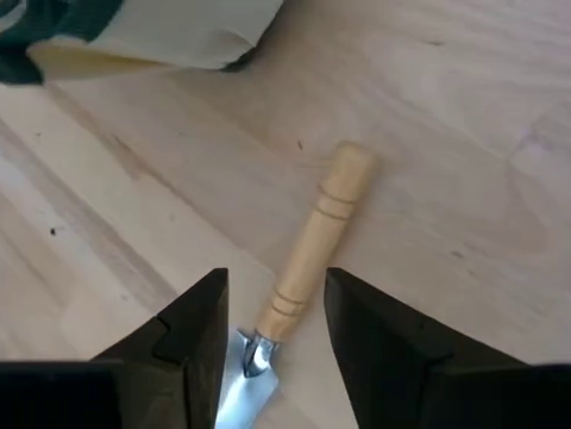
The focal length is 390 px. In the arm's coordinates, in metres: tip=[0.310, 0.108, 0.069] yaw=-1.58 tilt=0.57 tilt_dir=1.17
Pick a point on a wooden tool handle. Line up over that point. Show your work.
Wooden tool handle: at (345, 184)
Going straight down, the gripper lands at: (330, 246)
Offset right in the picture ≈ 0.006 m
Offset up in the picture ≈ 0.025 m
Picture right, in the arm's axes = (cos(yaw), sin(yaw)) = (cos(-1.58), sin(-1.58)) = (-0.009, -1.000)
Picture up, in the arm's axes = (-sin(yaw), cos(yaw)) = (1.000, -0.009)
Move = offset right × picture right + offset up × picture up = 0.006 × (-0.009, -1.000) + 0.025 × (1.000, -0.009) = (0.025, -0.006) m
Goal = tip + move = (0.310, 0.108) + (0.025, -0.006) = (0.335, 0.102) m
Length of the move = √(0.025² + (-0.006)²) = 0.026 m
Lined up before the move (within 0.02 m)? 0.026 ≥ 0.02, so no
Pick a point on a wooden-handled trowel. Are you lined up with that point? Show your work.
Wooden-handled trowel: at (250, 379)
Going straight down, the gripper lands at: (330, 246)
Offset right in the picture ≈ -0.039 m
Offset up in the picture ≈ -0.072 m
Picture right, in the arm's axes = (cos(yaw), sin(yaw)) = (cos(-1.58), sin(-1.58)) = (-0.009, -1.000)
Picture up, in the arm's axes = (-sin(yaw), cos(yaw)) = (1.000, -0.009)
Move = offset right × picture right + offset up × picture up = -0.039 × (-0.009, -1.000) + (-0.072) × (1.000, -0.009) = (-0.072, 0.040) m
Goal = tip + move = (0.310, 0.108) + (-0.072, 0.040) = (0.238, 0.148) m
Length of the move = √((-0.072)² + 0.040²) = 0.082 m
Lined up (within 0.02 m)? 0.082 ≥ 0.02, so no
